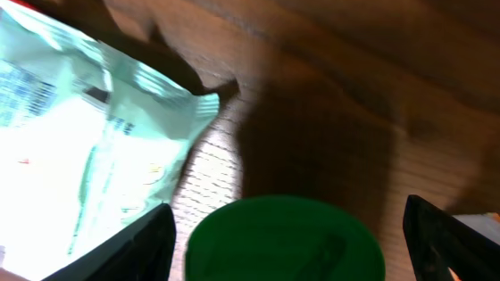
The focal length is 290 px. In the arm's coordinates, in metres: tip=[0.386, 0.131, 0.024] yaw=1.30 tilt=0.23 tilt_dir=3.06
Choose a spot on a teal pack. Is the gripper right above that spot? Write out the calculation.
Teal pack: at (102, 121)
Spot straight below the gripper: (286, 181)
Error right in the image ≈ -0.062 m
Error up in the image ≈ 0.032 m
Image right, in the arm's axes = (cos(yaw), sin(yaw)) = (cos(1.30), sin(1.30)) = (0.267, 0.964)
Image up, in the arm's axes = (-sin(yaw), cos(yaw)) = (-0.964, 0.267)
Move = error right * image right + error up * image up = -0.062 * (0.267, 0.964) + 0.032 * (-0.964, 0.267) = (-0.047, -0.051) m
Target = tip + move = (0.386, 0.131) + (-0.047, -0.051) = (0.339, 0.080) m
Length of the move = sqrt((-0.047)^2 + (-0.051)^2) = 0.069 m
Lined up (within 0.02 m)? 0.069 >= 0.02, so no
